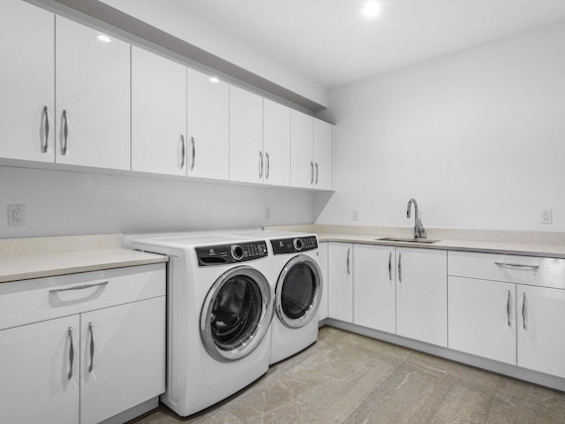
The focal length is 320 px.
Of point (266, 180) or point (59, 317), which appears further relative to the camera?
point (266, 180)

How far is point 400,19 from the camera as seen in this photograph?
2.33 m

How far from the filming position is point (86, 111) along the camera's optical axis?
1759mm

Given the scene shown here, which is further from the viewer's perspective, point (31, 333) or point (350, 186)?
point (350, 186)

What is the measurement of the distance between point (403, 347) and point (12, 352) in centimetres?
254

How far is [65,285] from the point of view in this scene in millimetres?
1439

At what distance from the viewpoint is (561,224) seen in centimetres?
233

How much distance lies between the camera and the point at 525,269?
2030 mm

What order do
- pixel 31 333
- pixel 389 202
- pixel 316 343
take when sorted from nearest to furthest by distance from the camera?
pixel 31 333 → pixel 316 343 → pixel 389 202

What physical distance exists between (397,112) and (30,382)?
3332mm

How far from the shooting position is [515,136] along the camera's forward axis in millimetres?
2514

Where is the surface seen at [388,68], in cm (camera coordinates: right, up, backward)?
(105, 142, -314)

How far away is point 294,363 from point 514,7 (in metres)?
2.95

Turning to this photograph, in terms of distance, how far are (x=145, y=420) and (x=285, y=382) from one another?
840 millimetres

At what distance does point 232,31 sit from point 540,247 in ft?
9.05

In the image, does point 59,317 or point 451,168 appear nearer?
point 59,317

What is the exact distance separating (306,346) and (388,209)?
1.57m

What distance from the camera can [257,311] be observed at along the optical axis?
2.09 m

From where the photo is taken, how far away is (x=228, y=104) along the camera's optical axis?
2497 millimetres

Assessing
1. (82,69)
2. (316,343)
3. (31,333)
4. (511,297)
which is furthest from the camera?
(316,343)

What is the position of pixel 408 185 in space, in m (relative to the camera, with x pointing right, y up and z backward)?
(1.24, 0.26, -3.11)

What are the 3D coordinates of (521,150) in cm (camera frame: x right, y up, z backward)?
(188, 48, -249)

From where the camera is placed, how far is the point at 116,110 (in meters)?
1.88
